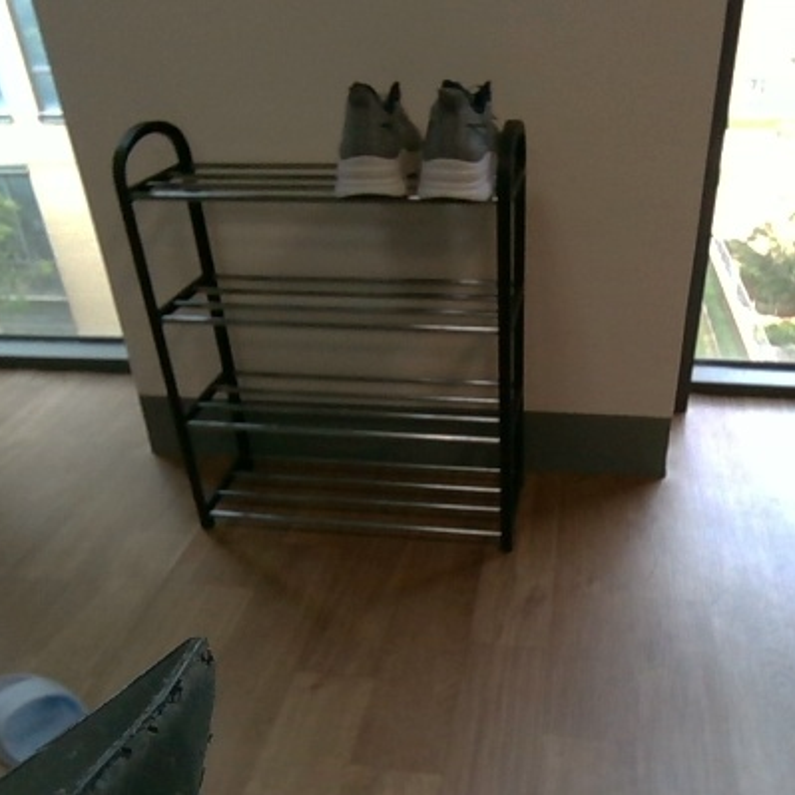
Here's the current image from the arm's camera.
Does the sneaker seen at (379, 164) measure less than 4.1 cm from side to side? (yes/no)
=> no
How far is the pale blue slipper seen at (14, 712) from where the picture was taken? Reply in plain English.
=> The distance between the lens and the pale blue slipper seen at (14, 712) is 95.0 cm.
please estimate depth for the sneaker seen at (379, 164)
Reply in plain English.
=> The camera is separated from the sneaker seen at (379, 164) by 92.9 cm.
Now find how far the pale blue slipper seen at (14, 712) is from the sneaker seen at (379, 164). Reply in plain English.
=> The sneaker seen at (379, 164) and the pale blue slipper seen at (14, 712) sit about 78.9 cm from each other.
